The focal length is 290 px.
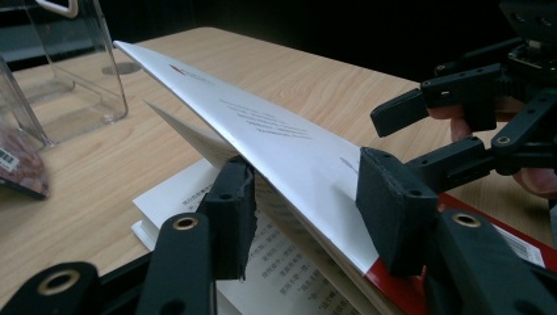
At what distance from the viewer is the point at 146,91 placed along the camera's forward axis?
1.184ft

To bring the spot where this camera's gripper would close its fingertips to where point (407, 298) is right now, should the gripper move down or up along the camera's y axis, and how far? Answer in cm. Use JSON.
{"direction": "down", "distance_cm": 2.7}

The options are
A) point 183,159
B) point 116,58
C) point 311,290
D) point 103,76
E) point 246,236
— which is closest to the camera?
point 246,236

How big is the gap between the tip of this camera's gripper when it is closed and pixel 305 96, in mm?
277

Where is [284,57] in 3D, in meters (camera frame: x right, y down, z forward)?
(0.008, -0.175, 0.492)

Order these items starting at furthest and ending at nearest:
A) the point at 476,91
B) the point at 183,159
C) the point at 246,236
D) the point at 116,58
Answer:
the point at 116,58 → the point at 183,159 → the point at 476,91 → the point at 246,236

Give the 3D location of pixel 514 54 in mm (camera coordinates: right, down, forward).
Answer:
(152, -67, 183)

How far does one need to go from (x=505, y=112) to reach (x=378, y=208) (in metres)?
0.186

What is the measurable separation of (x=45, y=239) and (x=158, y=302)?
195mm

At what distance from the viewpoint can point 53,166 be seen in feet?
0.792

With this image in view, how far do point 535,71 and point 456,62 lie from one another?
0.173ft

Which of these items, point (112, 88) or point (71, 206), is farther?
point (112, 88)

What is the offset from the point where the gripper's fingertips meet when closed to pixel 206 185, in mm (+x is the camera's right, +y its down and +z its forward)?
(-67, 14, 111)

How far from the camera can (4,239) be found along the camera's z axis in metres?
0.184

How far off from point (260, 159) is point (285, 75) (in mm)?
360

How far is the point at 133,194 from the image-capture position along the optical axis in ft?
0.728

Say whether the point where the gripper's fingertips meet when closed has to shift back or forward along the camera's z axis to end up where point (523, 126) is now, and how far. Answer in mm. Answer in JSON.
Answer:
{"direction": "forward", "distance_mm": 26}

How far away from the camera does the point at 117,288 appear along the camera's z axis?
0.201 ft

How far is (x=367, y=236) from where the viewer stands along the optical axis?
3.43 inches

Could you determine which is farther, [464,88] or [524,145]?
[464,88]

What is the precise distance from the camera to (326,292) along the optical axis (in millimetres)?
169

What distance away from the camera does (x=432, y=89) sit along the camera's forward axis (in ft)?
0.674

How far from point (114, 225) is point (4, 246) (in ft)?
0.206

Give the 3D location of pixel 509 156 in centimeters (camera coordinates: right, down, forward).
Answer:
(11.4, -0.1, 14.1)

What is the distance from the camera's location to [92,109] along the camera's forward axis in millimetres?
309

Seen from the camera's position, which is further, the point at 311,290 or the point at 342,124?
the point at 342,124

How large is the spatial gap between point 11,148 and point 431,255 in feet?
0.896
